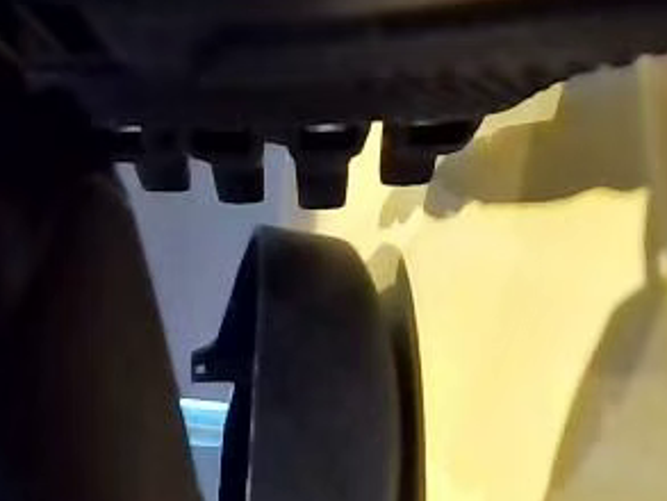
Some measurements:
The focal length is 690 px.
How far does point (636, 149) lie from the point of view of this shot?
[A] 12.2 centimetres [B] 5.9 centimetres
[A] 12.2 centimetres

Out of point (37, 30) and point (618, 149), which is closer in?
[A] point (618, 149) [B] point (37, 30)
[B] point (37, 30)

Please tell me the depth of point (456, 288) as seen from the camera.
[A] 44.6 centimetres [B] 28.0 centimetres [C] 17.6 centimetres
[C] 17.6 centimetres

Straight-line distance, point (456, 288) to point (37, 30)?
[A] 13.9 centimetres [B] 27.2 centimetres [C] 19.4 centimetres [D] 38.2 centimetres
[A] 13.9 centimetres

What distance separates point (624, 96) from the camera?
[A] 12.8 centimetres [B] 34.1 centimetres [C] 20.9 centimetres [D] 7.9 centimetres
[A] 12.8 centimetres

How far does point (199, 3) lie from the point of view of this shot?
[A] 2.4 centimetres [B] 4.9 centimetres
[B] 4.9 centimetres

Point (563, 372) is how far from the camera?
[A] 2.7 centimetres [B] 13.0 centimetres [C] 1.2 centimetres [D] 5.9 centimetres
[B] 13.0 centimetres

